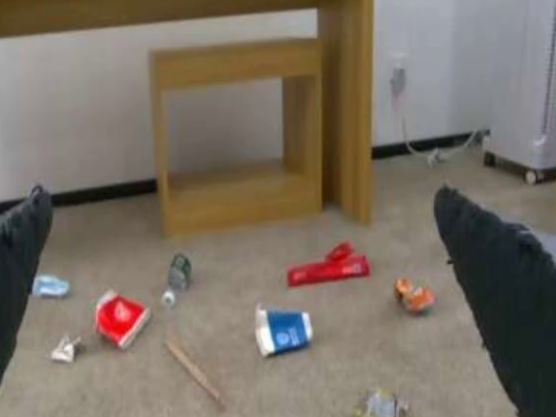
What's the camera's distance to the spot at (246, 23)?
6.7 ft
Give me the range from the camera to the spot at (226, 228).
5.4 ft
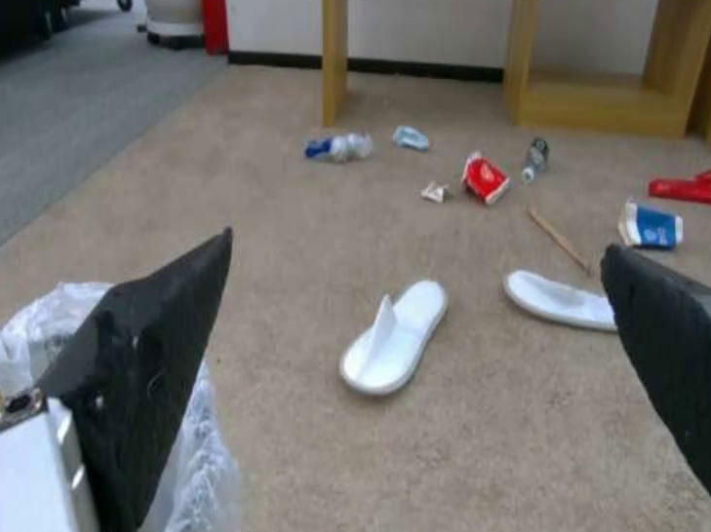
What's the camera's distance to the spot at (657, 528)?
1.8 ft
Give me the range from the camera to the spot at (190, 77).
6.6 ft
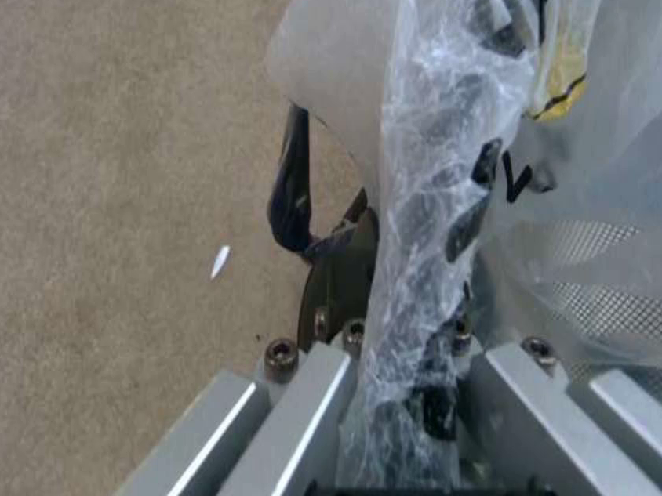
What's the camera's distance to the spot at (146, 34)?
1.4 ft
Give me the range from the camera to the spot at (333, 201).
1.4 ft
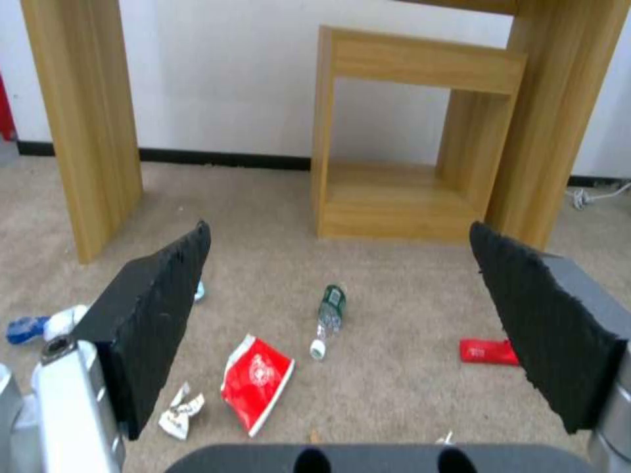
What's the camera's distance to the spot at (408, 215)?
3.5 ft
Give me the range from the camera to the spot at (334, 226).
3.4 ft
